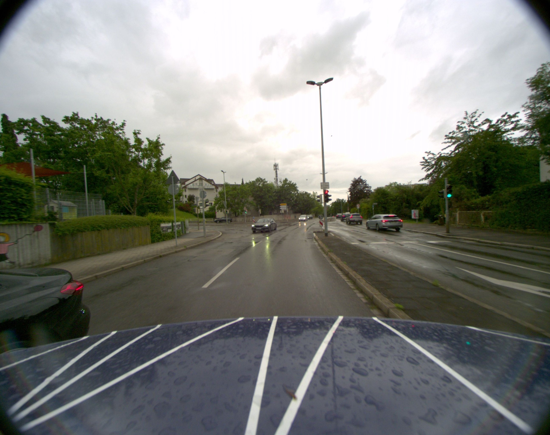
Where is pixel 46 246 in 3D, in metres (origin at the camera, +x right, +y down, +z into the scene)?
(-7.95, 0.93, 6.69)

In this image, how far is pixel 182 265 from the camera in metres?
7.18

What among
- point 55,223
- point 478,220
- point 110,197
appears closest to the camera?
point 55,223

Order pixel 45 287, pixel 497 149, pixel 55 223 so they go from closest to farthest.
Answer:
pixel 45 287 < pixel 55 223 < pixel 497 149

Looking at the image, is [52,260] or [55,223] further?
[55,223]

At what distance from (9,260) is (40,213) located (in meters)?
3.37

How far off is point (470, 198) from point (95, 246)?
2392 centimetres

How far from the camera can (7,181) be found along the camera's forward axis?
6.41m

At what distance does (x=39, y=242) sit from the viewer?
6.50 m

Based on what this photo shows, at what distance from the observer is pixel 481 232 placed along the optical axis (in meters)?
12.2

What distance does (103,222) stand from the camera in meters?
9.05

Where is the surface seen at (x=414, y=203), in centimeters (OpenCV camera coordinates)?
(2986, -343, 4174)

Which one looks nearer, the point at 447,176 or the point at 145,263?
the point at 145,263

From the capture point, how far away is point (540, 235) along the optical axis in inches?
388

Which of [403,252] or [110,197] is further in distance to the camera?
[110,197]

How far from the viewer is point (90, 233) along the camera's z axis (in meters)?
8.23

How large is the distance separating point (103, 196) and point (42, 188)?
67.1 feet

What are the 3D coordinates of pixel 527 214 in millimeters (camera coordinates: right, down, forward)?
(13702, -293, 10539)

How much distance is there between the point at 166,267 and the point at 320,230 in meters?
15.8

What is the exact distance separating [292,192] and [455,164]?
153 feet

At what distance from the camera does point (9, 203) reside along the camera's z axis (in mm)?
6478

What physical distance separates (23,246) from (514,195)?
73.3 feet

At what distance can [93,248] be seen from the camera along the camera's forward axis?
27.3ft
